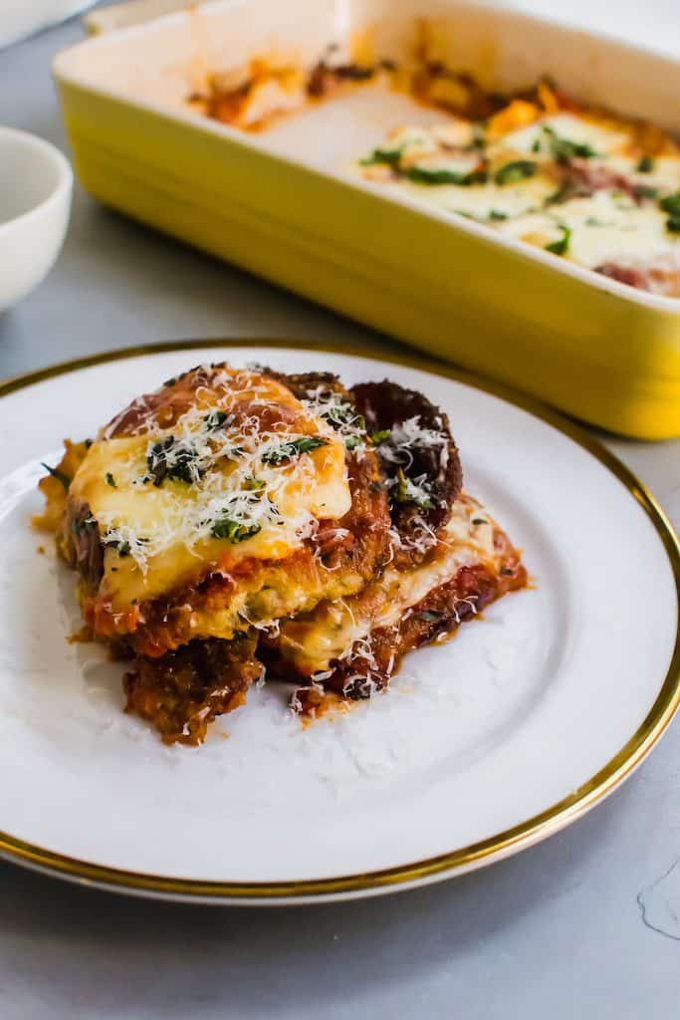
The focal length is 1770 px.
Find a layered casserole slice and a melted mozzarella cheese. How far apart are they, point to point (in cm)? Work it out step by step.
Layered casserole slice: at (270, 539), depth ≈ 46.0 cm
Melted mozzarella cheese: at (216, 494), depth ≈ 47.4 cm
Offset in the image plane ≈ 1.9 cm
Depth offset = 47.4 - 46.0 = 1.4 cm
Straight-line distance = √(offset in the image plane² + depth offset²) = √(1.9² + 1.4²) = 2.4 cm
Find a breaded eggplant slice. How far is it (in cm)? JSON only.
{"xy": [412, 461], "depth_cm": 50.8}
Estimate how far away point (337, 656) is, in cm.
47.7
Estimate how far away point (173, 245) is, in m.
0.742
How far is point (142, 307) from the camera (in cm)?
70.1
